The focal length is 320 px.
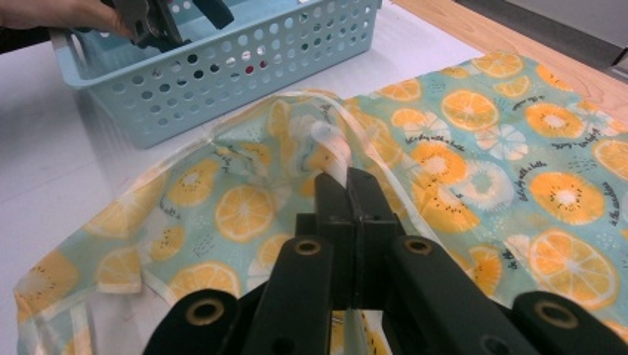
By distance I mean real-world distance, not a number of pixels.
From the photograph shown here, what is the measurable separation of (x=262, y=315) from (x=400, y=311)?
3.4cm

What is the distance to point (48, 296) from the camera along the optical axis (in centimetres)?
20.6

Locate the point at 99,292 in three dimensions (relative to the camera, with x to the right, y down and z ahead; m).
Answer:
(-0.143, 0.077, 0.214)

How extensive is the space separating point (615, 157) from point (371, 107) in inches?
7.71

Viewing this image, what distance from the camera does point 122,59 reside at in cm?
38.2

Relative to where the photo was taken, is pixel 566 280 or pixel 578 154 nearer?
pixel 566 280

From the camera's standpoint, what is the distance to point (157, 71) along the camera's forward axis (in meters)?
0.243

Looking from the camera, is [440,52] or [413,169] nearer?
[413,169]

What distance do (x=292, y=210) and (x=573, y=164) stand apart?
0.223 metres

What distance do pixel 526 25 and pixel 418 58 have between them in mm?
1532

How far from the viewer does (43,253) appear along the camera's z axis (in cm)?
23.9

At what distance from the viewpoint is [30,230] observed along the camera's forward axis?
0.252 metres

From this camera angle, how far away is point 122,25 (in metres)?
0.272

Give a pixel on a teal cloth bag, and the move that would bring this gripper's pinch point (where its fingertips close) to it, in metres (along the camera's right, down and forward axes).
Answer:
[476, 148], offset (0.127, -0.030, 0.155)

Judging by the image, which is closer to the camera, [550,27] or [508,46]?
[508,46]

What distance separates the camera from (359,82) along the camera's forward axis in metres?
0.332

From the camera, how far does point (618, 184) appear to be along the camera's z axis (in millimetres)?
237

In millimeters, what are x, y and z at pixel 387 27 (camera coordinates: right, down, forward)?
(90, -183, 390)
